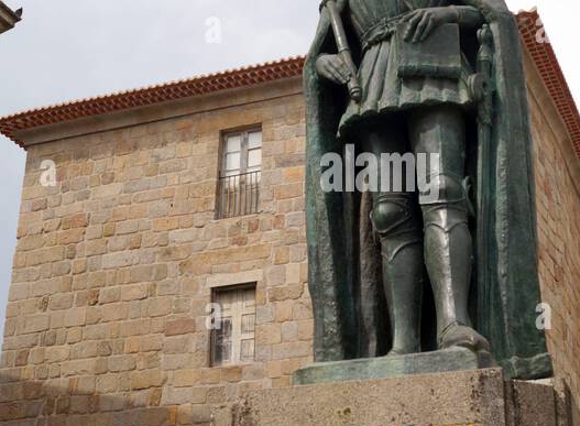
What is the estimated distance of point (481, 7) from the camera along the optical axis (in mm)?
4759

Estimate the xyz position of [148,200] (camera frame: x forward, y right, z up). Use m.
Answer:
(19.96, -2.52, 0.22)

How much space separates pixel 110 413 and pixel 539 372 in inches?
586

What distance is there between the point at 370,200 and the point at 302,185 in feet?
47.4

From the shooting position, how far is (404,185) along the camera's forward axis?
186 inches

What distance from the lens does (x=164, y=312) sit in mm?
18810

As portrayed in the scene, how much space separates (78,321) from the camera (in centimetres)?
1945

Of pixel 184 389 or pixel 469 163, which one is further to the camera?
pixel 184 389

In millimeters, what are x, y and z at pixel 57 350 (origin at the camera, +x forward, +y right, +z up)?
(19444, -4007, -2388)

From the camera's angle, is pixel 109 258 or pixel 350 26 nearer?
pixel 350 26

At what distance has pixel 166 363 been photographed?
18370 mm

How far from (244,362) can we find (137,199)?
160 inches

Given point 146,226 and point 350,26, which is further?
point 146,226

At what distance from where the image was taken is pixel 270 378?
17225mm

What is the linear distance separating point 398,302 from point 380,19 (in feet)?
4.19

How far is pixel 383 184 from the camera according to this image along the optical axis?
4.74 meters

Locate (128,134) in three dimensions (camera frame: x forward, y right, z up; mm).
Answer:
(20834, -2995, 1455)

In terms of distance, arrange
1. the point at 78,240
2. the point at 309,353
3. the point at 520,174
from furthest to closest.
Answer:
1. the point at 78,240
2. the point at 309,353
3. the point at 520,174

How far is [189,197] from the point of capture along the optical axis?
771 inches

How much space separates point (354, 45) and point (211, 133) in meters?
15.0

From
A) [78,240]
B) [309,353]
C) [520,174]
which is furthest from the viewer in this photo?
[78,240]

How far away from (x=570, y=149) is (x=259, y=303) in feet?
25.9

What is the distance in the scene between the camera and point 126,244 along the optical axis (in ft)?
64.8
